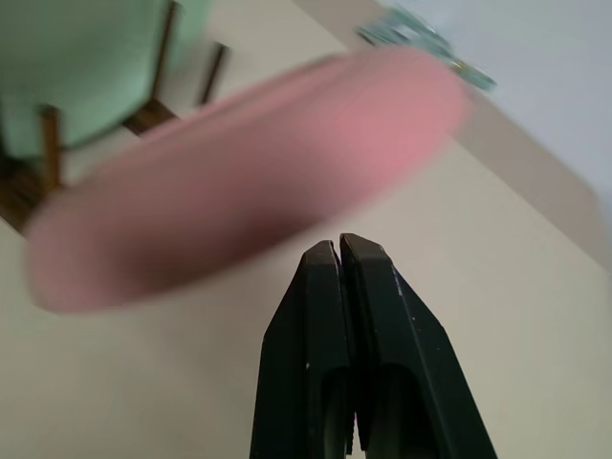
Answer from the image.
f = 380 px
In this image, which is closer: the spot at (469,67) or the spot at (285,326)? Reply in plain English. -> The spot at (285,326) sits closer.
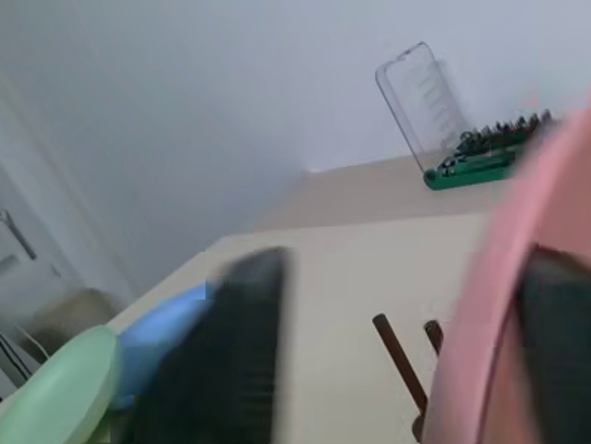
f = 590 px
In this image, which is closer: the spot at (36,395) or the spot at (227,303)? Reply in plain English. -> The spot at (227,303) sits closer.
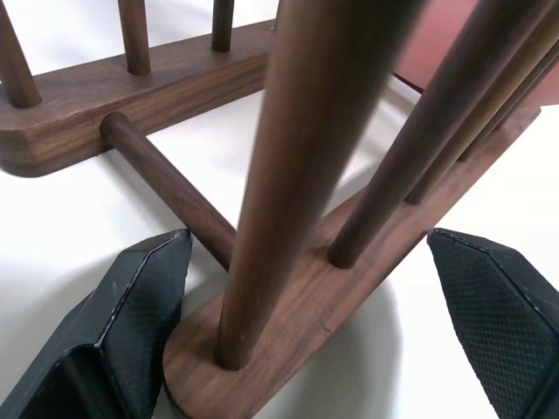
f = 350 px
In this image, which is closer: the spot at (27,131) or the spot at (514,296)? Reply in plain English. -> The spot at (514,296) sits closer.
